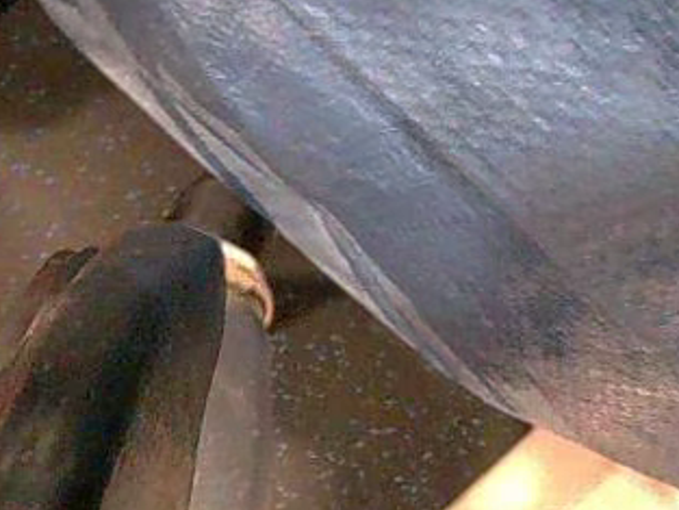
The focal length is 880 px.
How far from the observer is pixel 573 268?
0.432 ft

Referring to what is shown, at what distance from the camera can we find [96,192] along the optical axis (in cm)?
61.8

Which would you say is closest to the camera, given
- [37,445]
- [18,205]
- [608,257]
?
[37,445]

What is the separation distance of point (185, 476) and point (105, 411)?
20mm

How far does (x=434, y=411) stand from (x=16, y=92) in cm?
37.2

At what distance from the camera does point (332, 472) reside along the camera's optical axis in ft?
2.143

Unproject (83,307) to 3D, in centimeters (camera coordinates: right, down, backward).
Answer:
(-2.1, 0.4, -7.4)

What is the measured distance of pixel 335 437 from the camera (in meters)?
0.647

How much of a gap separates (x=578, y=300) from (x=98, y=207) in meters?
0.523

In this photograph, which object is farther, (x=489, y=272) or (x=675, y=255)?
(x=489, y=272)

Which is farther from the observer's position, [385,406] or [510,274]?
[385,406]

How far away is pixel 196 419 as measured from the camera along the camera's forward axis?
0.283 feet

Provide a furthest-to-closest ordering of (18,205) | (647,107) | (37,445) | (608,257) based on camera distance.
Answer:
1. (18,205)
2. (608,257)
3. (647,107)
4. (37,445)

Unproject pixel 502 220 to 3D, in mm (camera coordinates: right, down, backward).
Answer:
(24, -5, -132)

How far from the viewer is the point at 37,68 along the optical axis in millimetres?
600

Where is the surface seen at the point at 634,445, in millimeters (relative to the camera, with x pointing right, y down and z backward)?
(62, 40, -187)

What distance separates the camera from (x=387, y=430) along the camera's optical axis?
648mm

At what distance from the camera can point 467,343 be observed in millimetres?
209

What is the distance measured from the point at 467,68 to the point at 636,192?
2.5 cm

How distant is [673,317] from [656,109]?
46 millimetres

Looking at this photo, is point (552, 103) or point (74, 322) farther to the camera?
point (552, 103)

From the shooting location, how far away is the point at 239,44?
0.152m

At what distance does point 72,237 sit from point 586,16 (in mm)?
579
